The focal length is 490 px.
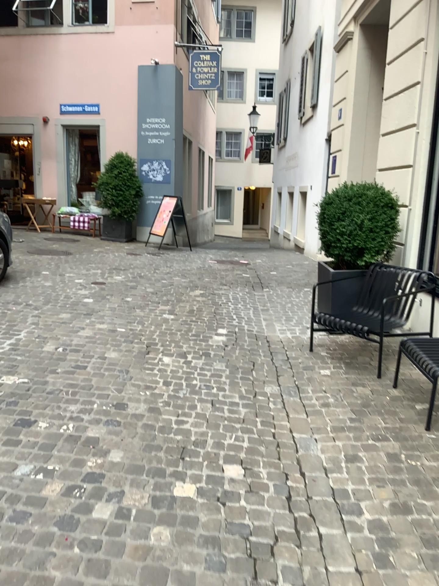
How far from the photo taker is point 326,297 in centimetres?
455

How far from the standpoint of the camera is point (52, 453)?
8.09ft

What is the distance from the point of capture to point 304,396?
11.2 feet

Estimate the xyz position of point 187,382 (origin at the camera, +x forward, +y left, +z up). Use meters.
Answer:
(3.48, 0.22, -0.68)

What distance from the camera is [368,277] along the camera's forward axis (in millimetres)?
4590

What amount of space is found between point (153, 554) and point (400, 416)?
72.5 inches

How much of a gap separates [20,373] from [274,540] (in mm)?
2092

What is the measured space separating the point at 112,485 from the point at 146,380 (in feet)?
3.91

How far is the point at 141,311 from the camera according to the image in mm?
4941

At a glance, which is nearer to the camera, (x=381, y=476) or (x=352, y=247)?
(x=381, y=476)

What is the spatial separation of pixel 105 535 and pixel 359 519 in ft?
3.64

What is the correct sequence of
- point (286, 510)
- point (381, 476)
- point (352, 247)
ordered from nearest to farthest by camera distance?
point (286, 510) < point (381, 476) < point (352, 247)

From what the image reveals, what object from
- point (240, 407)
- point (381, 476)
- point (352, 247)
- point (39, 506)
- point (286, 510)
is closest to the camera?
point (39, 506)

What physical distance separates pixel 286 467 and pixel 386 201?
108 inches

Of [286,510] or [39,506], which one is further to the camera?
[286,510]

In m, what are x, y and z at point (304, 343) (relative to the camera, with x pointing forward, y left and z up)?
(4.45, -0.78, -0.52)

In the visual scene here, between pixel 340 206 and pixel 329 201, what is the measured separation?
0.14 metres

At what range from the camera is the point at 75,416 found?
2.84 metres

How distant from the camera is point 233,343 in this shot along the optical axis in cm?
432

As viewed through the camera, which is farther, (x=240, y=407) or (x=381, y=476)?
(x=240, y=407)

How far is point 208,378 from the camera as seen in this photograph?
3.59 metres

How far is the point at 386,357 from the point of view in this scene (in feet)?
13.2

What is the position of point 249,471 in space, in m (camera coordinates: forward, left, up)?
(2.51, -0.16, -0.95)
